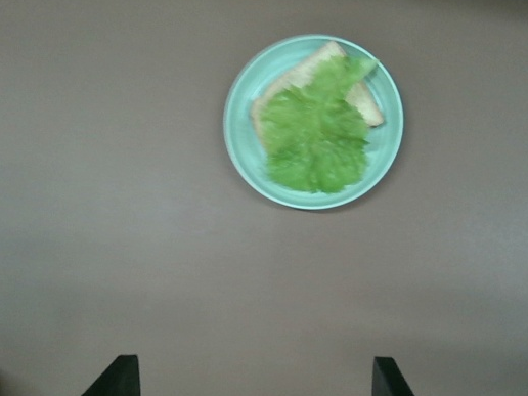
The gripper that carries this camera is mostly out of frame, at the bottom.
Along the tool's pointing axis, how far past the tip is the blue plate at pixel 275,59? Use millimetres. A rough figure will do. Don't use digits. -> Three hundred twenty-two millimetres
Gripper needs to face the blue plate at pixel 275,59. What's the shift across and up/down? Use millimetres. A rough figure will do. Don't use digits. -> Right: four millimetres, then up: two hundred thirty-five millimetres
